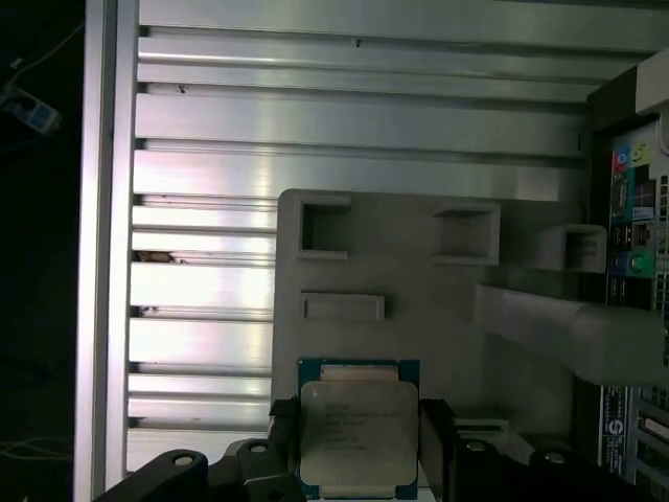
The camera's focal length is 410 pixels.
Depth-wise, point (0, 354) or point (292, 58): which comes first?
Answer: point (292, 58)
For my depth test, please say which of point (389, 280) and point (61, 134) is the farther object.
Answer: point (61, 134)
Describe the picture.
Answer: A black gripper has a computer processor between its fingers above a grey plastic part on a slatted metal surface, with a computer's rear ports visible at the right.
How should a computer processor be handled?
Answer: Hold it gently by its edges and avoid touching the contacts on its underside.
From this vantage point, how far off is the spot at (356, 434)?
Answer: 143 mm
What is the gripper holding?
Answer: The black gripper fingers appear to be holding a square computer processor with a metal lid and a green-blue edge.
